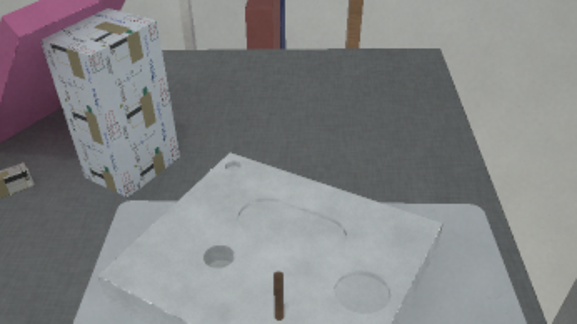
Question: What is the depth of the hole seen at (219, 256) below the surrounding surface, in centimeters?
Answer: About 1.6 cm

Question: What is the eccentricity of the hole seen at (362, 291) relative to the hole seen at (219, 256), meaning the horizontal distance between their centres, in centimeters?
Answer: About 10.5 cm

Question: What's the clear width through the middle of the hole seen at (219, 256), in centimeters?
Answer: About 2.3 cm

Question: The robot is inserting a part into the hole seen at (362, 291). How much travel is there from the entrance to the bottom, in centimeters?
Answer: About 0.5 cm

